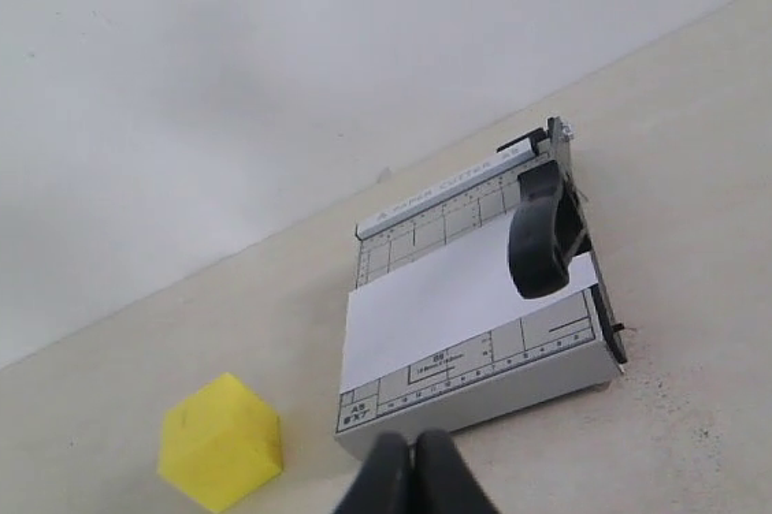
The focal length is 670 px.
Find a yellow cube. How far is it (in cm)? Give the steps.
Pixel: (221, 434)
Opposite edges: (166, 479), (271, 410)
Size in the image = sqrt((271 - 166)^2 + (479 - 410)^2) = 126 px
Actual size ≈ 8.7 cm
Distance from the camera = focal length * actual size / size in the image = 670 * 8.7 / 126 = 46.3 cm
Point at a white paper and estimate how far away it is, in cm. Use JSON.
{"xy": [455, 294], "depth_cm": 45.3}
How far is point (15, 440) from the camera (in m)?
0.784
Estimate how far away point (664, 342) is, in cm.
38.4
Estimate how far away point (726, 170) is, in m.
0.451
